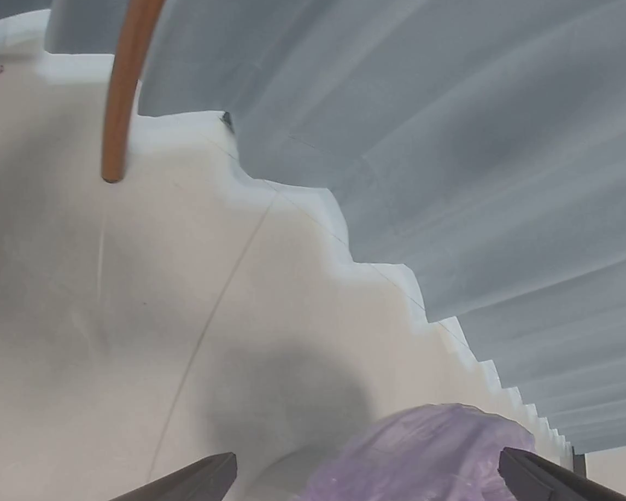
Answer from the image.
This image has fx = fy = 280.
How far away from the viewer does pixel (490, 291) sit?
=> 43.0 centimeters
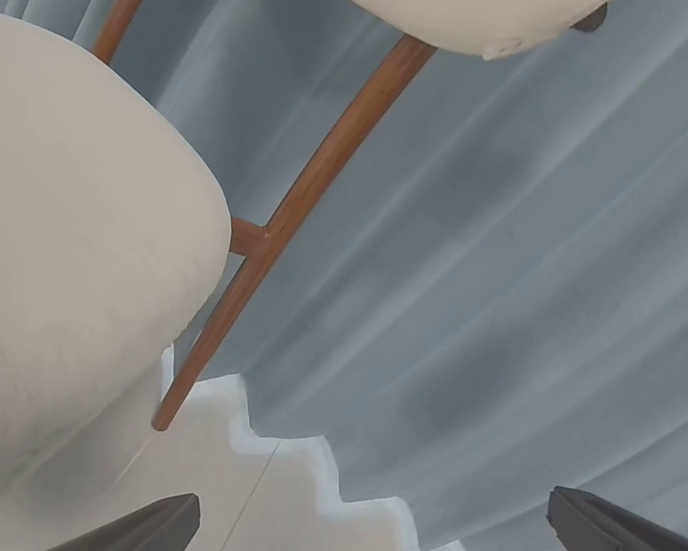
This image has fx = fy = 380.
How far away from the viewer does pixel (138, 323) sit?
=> 15.3 centimeters
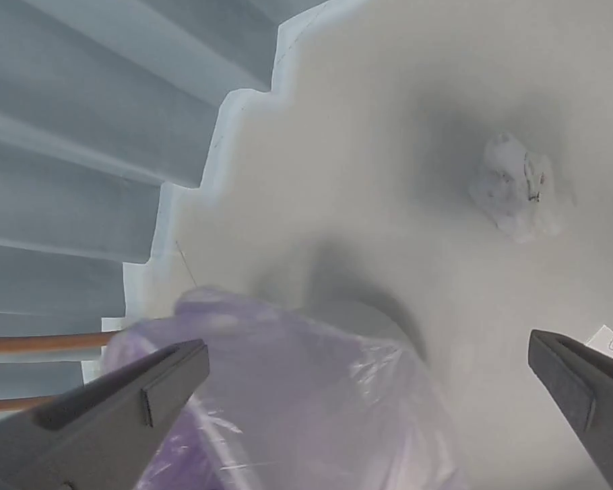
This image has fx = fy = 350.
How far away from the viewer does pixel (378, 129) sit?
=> 44.7 centimeters
